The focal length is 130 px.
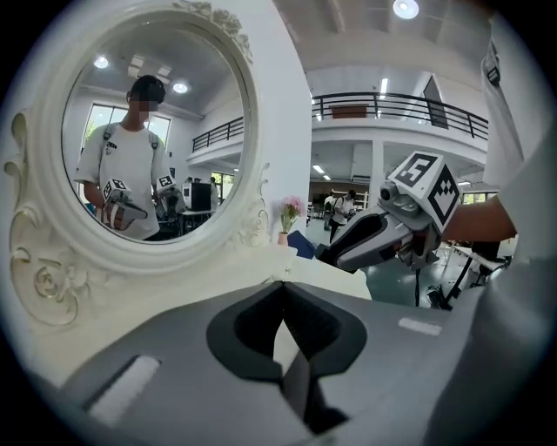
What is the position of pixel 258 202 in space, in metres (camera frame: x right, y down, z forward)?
(-0.078, -0.059, 0.448)

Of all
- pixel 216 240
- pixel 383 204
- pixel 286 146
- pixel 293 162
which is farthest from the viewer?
pixel 293 162

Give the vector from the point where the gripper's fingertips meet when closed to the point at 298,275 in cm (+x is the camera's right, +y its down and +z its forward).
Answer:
(5.9, 16.3, 36.8)

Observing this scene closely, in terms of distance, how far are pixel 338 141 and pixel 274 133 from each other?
9.529 feet

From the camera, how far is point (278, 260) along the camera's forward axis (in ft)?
1.404

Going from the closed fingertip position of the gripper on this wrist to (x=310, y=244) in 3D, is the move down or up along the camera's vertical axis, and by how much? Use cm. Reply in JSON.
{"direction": "down", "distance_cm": 15.0}

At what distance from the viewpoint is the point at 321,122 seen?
8.292 feet

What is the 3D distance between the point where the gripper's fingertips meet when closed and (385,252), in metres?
0.116

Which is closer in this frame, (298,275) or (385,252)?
(385,252)

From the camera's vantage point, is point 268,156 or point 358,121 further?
point 358,121

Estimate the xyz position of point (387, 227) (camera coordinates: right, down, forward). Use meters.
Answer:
(0.137, 0.011, 0.142)

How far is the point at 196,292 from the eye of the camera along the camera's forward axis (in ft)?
0.756

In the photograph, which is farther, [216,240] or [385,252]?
[216,240]

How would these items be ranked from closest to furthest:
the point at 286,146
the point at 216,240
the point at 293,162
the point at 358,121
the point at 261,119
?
the point at 216,240 < the point at 261,119 < the point at 286,146 < the point at 293,162 < the point at 358,121

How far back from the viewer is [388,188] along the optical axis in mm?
151

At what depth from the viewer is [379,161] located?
2.159 m

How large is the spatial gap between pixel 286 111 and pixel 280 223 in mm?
555

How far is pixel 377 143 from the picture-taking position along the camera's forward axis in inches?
83.25

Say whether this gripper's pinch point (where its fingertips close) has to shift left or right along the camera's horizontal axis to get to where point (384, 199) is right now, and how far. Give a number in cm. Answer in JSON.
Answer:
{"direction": "right", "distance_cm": 14.5}

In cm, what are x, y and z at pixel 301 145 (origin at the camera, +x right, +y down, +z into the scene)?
(13.2, -48.8, 78.6)

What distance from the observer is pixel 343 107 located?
93.51 inches

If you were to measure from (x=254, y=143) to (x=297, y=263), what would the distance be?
512 millimetres

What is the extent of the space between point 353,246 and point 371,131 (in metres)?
3.236

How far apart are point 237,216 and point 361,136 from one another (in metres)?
3.148

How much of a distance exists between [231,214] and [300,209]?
32.7 cm

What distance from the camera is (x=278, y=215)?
1.989ft

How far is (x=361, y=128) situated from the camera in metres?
2.193
